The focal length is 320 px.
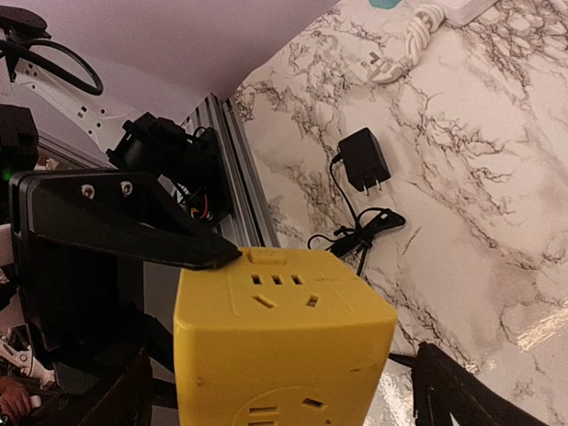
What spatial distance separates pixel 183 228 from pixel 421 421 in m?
0.109

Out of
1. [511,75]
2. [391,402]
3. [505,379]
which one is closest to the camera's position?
[505,379]

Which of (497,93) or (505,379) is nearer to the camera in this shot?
(505,379)

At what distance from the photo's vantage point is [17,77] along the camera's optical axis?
284 millimetres

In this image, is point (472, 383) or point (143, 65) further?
point (143, 65)

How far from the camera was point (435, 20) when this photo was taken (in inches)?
11.41

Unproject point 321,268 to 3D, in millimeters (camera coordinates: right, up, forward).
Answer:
(12, -19, 105)

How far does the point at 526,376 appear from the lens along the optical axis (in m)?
0.152

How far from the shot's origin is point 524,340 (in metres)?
0.163

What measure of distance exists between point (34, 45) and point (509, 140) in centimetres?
53.0

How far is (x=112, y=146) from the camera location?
36.0cm

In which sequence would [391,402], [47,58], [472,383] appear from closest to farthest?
[472,383], [391,402], [47,58]

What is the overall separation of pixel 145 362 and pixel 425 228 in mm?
227

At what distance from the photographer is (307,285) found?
3.59 inches

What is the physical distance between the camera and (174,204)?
0.126 m

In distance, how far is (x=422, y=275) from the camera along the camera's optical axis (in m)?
0.232

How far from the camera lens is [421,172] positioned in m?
0.265

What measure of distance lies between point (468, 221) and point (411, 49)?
20.0 centimetres

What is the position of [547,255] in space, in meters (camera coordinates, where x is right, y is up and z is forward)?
(0.189, -0.031, 0.172)

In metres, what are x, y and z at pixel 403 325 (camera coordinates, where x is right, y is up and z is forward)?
(0.094, -0.088, 0.227)

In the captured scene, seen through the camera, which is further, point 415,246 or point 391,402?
point 415,246

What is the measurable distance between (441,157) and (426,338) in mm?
154

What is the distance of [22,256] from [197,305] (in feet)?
0.294
